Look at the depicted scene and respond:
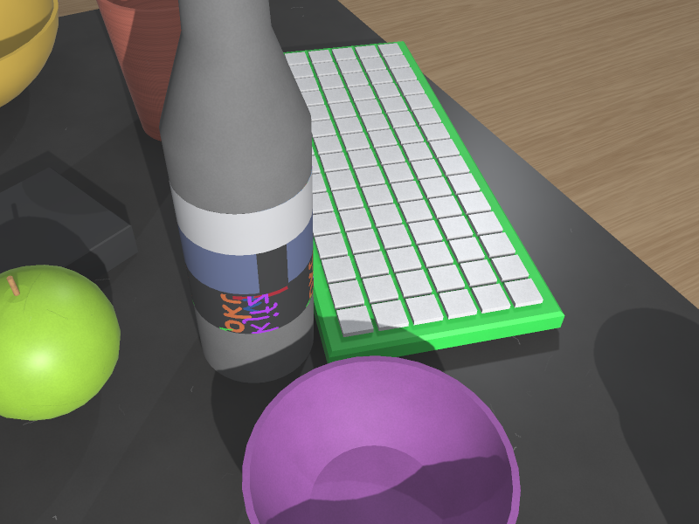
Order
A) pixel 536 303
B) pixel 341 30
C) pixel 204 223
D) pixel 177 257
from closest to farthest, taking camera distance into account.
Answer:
pixel 204 223 < pixel 536 303 < pixel 177 257 < pixel 341 30

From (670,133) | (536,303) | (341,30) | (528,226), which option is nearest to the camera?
(536,303)

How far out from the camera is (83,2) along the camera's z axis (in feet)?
6.640

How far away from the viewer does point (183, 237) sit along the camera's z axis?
0.304m

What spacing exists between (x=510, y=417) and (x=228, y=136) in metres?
0.197

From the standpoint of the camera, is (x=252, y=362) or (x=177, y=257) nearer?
(x=252, y=362)

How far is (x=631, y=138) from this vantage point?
163.4cm

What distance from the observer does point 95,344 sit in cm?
31.5

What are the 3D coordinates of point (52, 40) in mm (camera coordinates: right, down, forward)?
(-210, -157, 500)

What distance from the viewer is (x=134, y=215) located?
1.457ft

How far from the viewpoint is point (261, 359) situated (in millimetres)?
345

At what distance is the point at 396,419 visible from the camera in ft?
1.087

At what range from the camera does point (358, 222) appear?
0.421 meters

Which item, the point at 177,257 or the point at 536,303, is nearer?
the point at 536,303

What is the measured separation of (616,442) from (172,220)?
11.16 inches

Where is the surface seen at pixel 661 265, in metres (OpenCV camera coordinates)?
(0.596, 0.006, 1.347)

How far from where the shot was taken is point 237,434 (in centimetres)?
33.8

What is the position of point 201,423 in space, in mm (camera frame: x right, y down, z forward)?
(-72, 78, 342)

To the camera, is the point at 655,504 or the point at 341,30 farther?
the point at 341,30

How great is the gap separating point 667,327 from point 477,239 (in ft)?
0.378

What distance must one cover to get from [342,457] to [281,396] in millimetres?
45

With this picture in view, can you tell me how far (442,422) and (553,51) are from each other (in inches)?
70.21

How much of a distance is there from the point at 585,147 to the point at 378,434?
141.9 cm
